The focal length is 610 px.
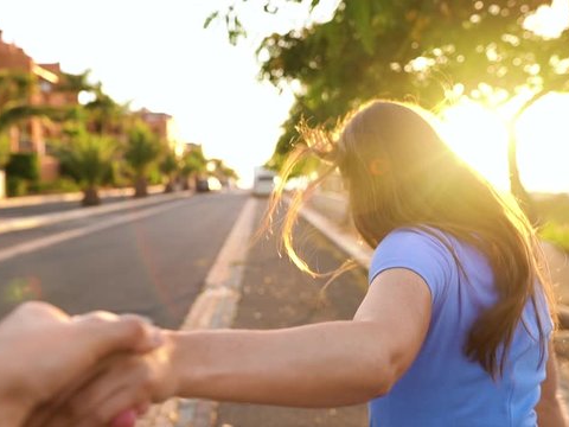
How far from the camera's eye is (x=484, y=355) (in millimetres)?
1233

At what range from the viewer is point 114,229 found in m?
20.1

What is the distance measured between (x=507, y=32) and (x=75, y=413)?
234 inches

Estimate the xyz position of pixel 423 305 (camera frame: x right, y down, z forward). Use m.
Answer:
(0.24, 0.16, 1.08)

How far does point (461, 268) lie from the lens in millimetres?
1194

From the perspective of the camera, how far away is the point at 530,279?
4.28 feet

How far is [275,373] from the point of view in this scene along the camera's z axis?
0.86 meters

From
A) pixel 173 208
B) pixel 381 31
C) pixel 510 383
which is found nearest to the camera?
pixel 510 383

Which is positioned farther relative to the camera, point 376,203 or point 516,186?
point 516,186

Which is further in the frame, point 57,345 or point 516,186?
point 516,186

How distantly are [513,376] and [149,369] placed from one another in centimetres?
86

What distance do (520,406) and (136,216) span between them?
2630 cm

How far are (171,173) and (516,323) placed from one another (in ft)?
254

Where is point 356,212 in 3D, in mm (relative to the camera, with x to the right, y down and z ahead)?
(167, -1, 1439)

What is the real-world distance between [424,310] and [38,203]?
39.1m

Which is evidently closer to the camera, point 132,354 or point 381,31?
point 132,354

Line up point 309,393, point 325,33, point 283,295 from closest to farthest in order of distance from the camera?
point 309,393, point 325,33, point 283,295

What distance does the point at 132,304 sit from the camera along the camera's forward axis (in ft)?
26.6

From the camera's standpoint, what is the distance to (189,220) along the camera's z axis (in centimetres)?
2533

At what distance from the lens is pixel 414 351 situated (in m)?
1.00

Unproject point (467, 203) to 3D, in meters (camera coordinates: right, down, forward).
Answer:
(0.39, -0.02, 1.33)

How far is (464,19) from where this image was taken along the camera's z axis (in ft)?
17.5

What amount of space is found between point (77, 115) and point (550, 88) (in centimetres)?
5148
